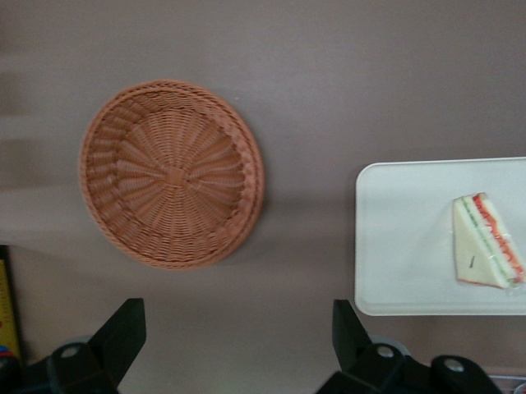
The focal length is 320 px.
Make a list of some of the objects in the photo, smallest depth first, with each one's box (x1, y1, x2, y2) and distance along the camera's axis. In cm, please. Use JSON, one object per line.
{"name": "brown wicker basket", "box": [80, 80, 264, 270], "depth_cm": 52.5}
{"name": "white rectangular tray", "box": [355, 158, 526, 315], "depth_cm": 53.5}

